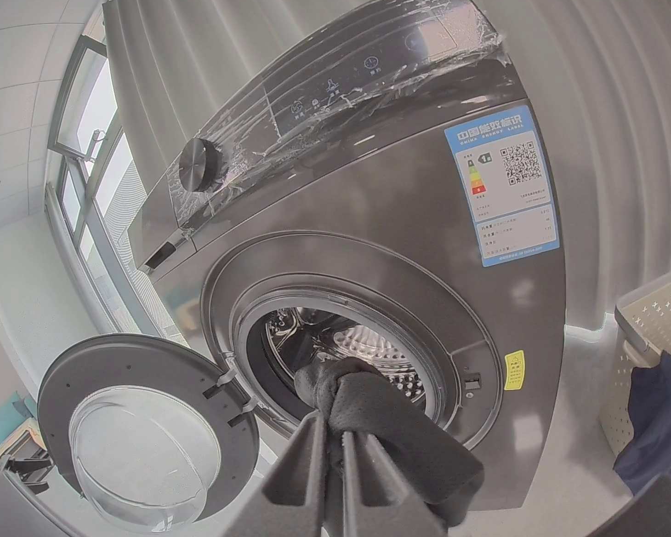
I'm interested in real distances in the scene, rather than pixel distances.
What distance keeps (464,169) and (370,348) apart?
540mm

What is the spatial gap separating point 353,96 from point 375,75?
2.2 cm

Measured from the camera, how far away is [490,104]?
0.131 m

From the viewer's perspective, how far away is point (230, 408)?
36.2 centimetres

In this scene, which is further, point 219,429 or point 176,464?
point 219,429

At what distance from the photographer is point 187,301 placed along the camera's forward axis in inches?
13.88

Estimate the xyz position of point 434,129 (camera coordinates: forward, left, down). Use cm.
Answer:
(15.2, -7.1, -10.0)

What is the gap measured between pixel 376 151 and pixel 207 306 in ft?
1.064

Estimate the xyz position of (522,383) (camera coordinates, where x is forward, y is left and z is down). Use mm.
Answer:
(193, -197, 115)

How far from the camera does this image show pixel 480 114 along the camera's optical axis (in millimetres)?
137

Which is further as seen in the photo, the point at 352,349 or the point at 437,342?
the point at 352,349

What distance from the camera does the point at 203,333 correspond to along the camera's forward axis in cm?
37.0

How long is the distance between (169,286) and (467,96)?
0.464 meters

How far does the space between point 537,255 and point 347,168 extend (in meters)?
0.165

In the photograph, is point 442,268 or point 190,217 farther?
point 190,217

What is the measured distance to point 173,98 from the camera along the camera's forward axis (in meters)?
0.751

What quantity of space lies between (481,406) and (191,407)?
444 millimetres

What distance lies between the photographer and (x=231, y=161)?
0.213m

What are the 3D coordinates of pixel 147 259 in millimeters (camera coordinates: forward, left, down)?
(339, 318, -20)

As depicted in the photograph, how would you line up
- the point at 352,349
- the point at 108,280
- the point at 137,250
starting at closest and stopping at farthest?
the point at 137,250, the point at 352,349, the point at 108,280

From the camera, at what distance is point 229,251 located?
26.8 centimetres

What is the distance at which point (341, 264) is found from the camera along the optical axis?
232mm

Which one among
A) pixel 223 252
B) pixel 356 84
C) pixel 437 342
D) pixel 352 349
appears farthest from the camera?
pixel 352 349
